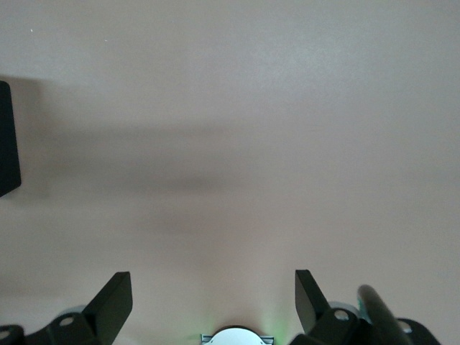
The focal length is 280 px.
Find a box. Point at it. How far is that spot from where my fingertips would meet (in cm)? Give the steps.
Where the fingertips would meet: at (213, 274), depth ≈ 16.4 cm
Box: at (6, 140), depth ≈ 55.3 cm
Forward = object depth − fingertip depth = 55.3 − 16.4 = 38.9 cm
Right of the fingertips ≈ -44.3 cm
Down from the fingertips ≈ -12.6 cm
Total distance = √(forward² + right² + down²) = √(38.9² + (-44.3)² + (-12.6)²) = 60.3 cm
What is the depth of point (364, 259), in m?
0.63
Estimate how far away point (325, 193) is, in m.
0.59
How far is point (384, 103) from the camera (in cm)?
53.2
